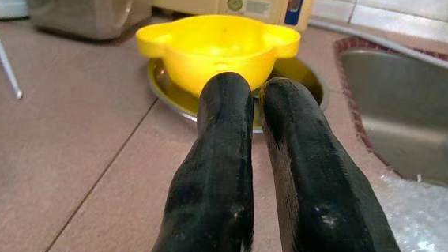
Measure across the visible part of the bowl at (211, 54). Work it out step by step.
True size ≈ 12.0 cm
Edges: (162, 60), (298, 44)
Size in the image = √((298 − 162)² + (60 − 44)²) = 137 px
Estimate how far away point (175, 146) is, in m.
0.241
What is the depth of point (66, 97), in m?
0.270
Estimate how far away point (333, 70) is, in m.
0.399
